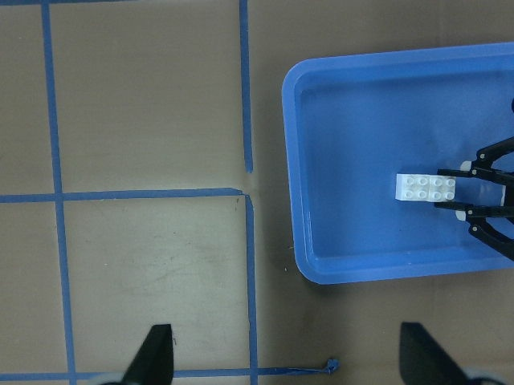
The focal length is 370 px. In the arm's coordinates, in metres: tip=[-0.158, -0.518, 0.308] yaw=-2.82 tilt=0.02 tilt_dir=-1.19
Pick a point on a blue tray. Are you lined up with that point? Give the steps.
Blue tray: pixel (368, 118)
Going straight down, the gripper lands at: (269, 217)
Error right in the image ≈ 0.124 m
Error up in the image ≈ 0.124 m
Image right, in the arm's axes = (cos(yaw), sin(yaw)) = (cos(-2.82), sin(-2.82)) = (-0.949, -0.316)
Image up, in the arm's axes = (-sin(yaw), cos(yaw)) = (0.316, -0.949)
Move = error right * image right + error up * image up = 0.124 * (-0.949, -0.316) + 0.124 * (0.316, -0.949) = (-0.078, -0.157) m
New position = tip + move = (-0.158, -0.518) + (-0.078, -0.157) = (-0.236, -0.675) m
Distance to move = sqrt((-0.078)^2 + (-0.157)^2) = 0.175 m
Lined up (within 0.02 m)? 0.175 >= 0.02, so no
